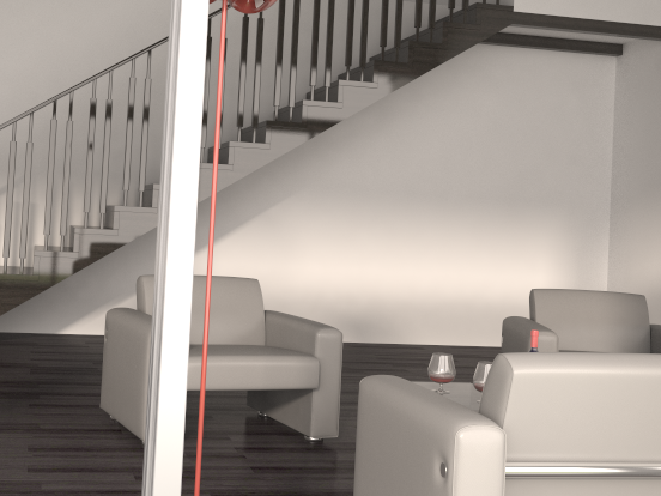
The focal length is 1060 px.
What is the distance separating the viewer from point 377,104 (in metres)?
9.23

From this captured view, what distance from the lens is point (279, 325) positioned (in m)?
5.34

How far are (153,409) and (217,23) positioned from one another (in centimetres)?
707

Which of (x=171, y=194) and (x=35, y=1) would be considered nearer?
(x=171, y=194)

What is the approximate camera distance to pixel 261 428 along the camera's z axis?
5.28m

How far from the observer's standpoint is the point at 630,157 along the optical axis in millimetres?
9566

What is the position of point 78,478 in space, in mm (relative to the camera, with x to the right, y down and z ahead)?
(-963, 878, 4074)

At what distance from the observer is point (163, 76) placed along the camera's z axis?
343 inches

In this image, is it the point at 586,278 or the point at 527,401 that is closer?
the point at 527,401

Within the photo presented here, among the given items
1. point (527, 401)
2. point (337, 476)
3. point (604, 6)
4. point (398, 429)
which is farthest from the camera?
point (604, 6)

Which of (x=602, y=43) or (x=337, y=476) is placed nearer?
(x=337, y=476)

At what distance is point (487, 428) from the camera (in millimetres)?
2789

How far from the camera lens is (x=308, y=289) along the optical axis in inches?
359

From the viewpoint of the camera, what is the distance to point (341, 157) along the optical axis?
916 centimetres

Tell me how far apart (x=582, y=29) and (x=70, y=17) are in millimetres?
4183

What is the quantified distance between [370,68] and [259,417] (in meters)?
3.59

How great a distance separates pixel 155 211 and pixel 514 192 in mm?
3483

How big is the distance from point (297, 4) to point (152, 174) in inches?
74.7

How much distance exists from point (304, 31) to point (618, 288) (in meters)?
3.62

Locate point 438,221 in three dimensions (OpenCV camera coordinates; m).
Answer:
(0.95, -0.24, 9.43)

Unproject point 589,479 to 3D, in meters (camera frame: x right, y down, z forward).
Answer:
(0.70, 0.62, 2.98)

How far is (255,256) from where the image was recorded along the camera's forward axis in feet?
29.5

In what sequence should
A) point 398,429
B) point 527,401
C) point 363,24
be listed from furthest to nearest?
point 363,24 > point 398,429 > point 527,401
